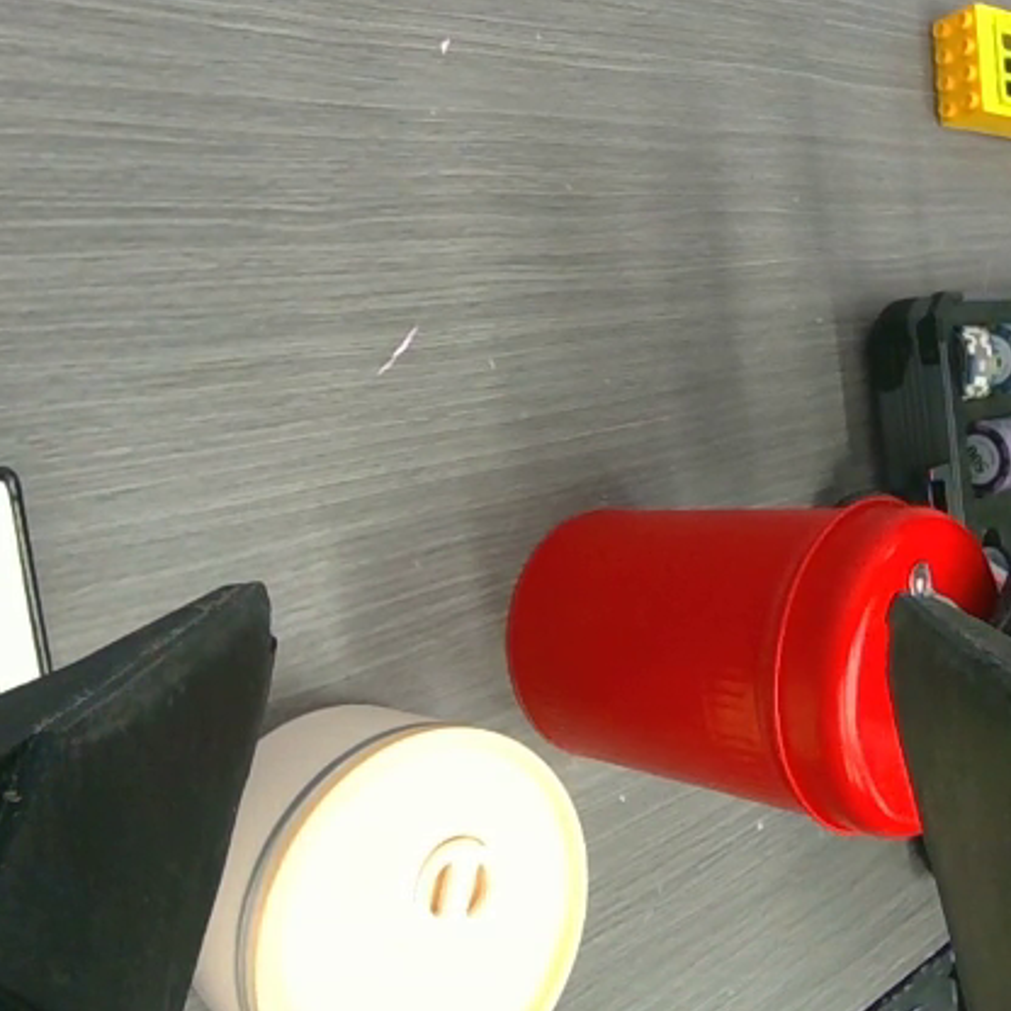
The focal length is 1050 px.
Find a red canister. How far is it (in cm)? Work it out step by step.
Position in the image: (705, 654)
Opposite edges: (697, 786), (779, 509)
Apparent size = sqrt((779 - 697)**2 + (786 - 509)**2) = 289 px
Actual size ~ 9.8 cm
Depth = focal length * actual size / apparent size = 1050 * 9.8 / 289 = 35.6 cm
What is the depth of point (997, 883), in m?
0.108
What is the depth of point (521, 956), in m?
0.334
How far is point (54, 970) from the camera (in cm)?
9.0
